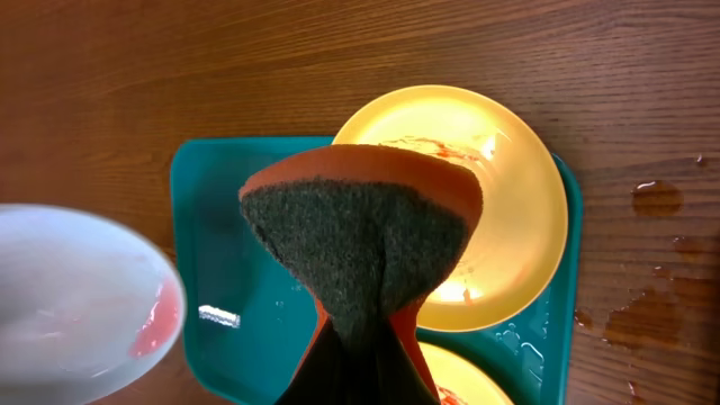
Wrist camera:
Euclidean point x=261, y=109–point x=155, y=65 (m) ... 0.18
estimated depth of point x=261, y=109 (m) ... 0.37
distance camera to point x=461, y=230 (m) ... 0.08
point x=137, y=128 distance from lens (m) ... 0.47
distance from camera to point x=155, y=65 (m) ... 0.44
point x=167, y=118 vs point x=669, y=332 closest ... point x=669, y=332
point x=461, y=230 → point x=137, y=128 length (m) ... 0.50
real distance point x=669, y=332 to point x=167, y=118 (m) ... 0.51
